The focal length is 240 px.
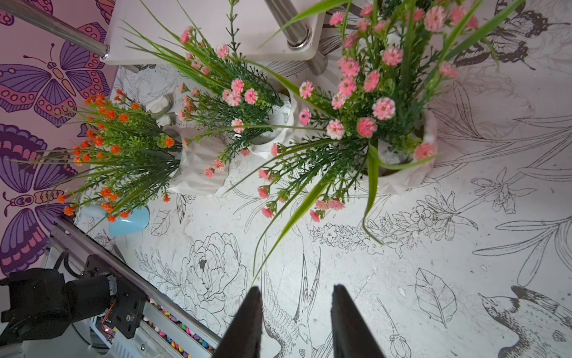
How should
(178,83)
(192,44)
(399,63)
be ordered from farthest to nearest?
1. (178,83)
2. (192,44)
3. (399,63)

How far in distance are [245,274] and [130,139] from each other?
21.4 centimetres

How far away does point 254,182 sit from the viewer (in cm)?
35.8

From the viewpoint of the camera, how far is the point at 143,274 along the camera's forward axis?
455mm

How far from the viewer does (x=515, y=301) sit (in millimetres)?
206

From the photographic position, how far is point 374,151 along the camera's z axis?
0.507 ft

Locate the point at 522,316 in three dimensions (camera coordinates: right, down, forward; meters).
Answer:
(0.201, 0.108, 0.203)

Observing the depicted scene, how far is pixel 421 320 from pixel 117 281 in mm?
502

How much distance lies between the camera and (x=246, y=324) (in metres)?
0.078

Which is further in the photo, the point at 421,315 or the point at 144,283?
the point at 144,283

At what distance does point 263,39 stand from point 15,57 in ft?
1.972

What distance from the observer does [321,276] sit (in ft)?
0.961

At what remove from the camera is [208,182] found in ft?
1.173

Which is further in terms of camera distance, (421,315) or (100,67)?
(100,67)

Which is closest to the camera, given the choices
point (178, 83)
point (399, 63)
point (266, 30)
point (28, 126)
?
point (399, 63)

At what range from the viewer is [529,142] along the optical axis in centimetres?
21.0

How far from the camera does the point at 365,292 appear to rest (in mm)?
267

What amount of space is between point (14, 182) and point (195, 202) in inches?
19.42

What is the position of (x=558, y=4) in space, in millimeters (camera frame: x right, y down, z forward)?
(257, -153, 207)

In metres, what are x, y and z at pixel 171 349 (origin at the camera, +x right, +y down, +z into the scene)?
(-0.176, 0.244, 0.397)

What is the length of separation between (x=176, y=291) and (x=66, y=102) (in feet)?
1.795

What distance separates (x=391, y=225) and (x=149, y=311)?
0.419 meters

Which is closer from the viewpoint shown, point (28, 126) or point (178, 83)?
point (178, 83)
